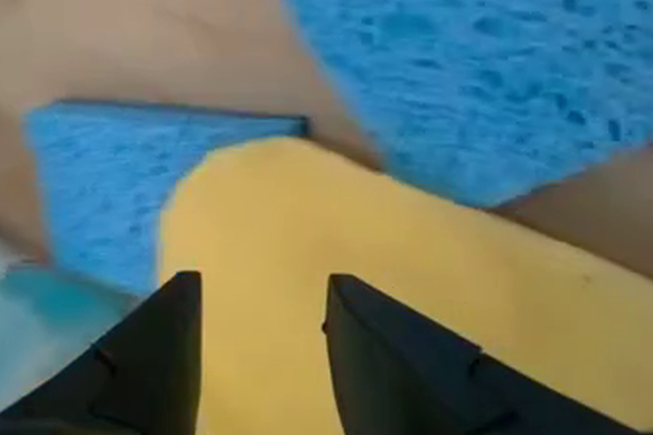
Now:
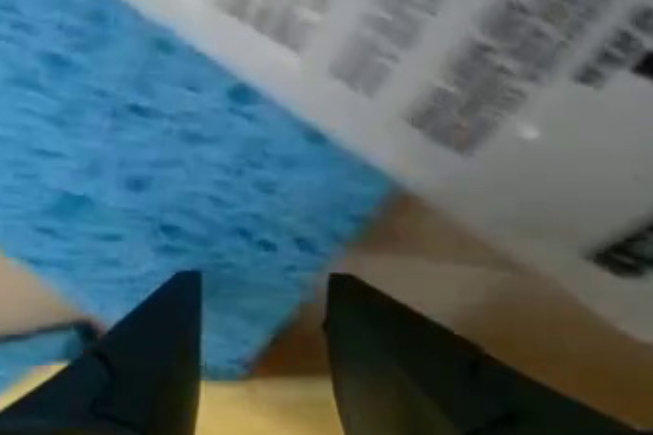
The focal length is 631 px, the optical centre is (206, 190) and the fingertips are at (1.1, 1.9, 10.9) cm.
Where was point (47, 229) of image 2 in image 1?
[367, 35]
